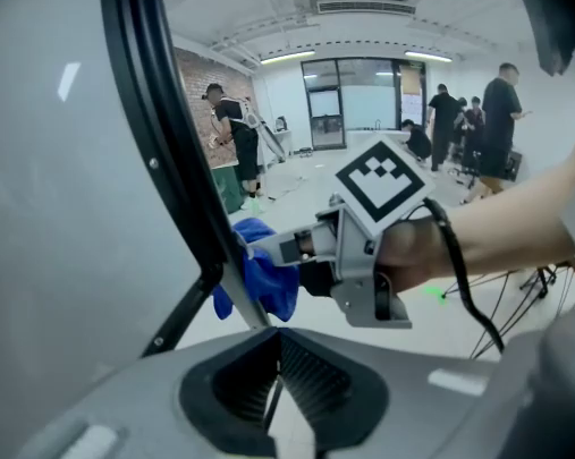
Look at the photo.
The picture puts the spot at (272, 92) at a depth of 3.7 m.
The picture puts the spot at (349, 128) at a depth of 4.2 m.
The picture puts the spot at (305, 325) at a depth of 0.8 m.
